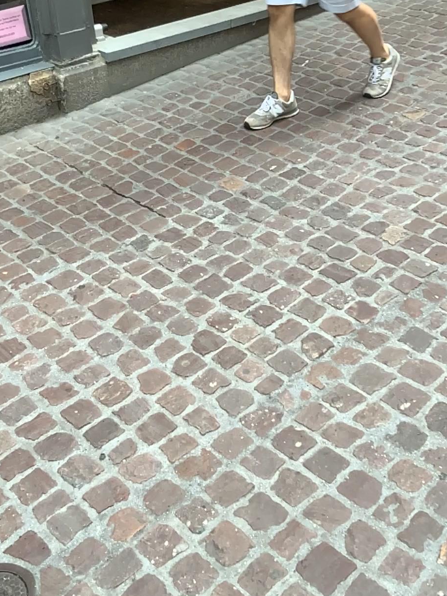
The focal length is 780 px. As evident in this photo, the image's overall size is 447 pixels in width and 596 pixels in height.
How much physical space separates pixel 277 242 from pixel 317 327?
1.67 feet

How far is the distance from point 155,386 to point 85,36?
2339 millimetres

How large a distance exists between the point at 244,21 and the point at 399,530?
360 cm

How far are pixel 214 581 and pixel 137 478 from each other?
14.8 inches

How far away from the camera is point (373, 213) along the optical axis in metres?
2.94

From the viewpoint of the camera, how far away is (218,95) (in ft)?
13.1

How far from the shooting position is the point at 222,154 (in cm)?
346

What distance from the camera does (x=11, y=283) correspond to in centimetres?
279

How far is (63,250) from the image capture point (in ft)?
9.63

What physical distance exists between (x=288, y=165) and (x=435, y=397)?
1481 millimetres

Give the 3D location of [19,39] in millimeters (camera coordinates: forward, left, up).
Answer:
(3810, 994, 1257)

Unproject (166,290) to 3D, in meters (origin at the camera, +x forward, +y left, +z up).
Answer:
(2.67, 0.19, 0.03)

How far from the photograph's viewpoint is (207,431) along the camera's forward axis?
84.5 inches

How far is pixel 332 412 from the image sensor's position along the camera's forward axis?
214 cm

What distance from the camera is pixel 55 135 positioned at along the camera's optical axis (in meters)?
3.74

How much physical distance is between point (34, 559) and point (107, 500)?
0.21m

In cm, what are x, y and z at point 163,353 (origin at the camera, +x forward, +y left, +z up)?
(242, 18, -17)

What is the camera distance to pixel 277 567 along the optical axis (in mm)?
1766
